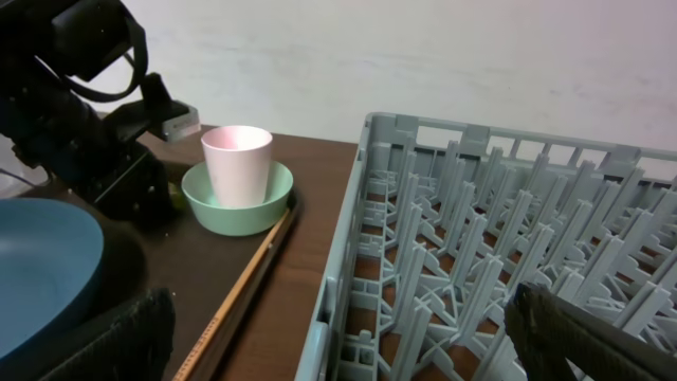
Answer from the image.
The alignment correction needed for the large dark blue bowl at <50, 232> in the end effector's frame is 27 centimeters to the left and 10 centimeters down.
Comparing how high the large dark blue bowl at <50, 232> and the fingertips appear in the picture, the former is higher.
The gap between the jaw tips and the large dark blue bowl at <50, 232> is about 34 centimeters.
